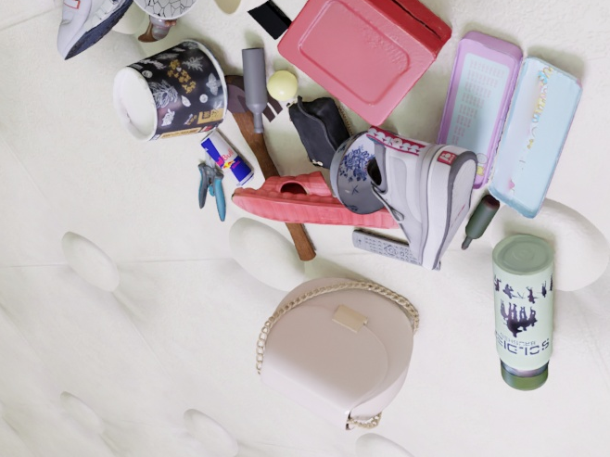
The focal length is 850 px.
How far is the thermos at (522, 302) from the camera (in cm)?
112.2
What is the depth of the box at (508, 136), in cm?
98.7
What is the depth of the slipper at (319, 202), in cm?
117.8
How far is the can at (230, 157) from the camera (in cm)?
127.7
